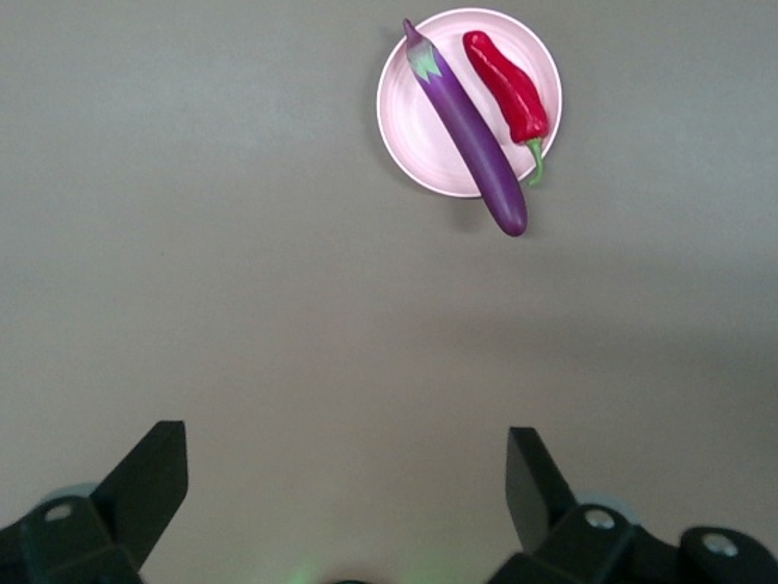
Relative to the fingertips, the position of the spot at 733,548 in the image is lower.
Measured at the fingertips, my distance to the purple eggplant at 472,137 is 44.5 centimeters.
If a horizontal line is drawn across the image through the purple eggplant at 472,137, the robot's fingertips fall below it.
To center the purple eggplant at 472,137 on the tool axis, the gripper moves 10.2 centimeters right and 14.5 centimeters up.
